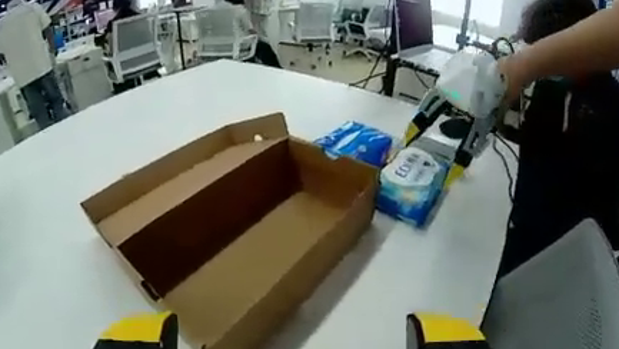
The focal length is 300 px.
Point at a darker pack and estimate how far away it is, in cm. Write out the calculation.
Pixel: (358, 140)
Endpoints: (326, 135), (389, 150)
Apparent size = sqrt((389 - 326)^2 + (150 - 135)^2) = 65 px
Physical size ≈ 11.3 cm
Depth = focal length * physical size / apparent size = 300 * 11.3 / 65 = 52.2 cm
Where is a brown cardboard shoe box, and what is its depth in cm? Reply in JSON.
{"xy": [240, 216], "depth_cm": 41.3}
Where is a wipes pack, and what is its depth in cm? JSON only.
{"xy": [412, 185], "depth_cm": 40.1}
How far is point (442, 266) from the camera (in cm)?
35.4
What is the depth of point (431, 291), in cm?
32.6
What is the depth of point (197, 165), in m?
0.506
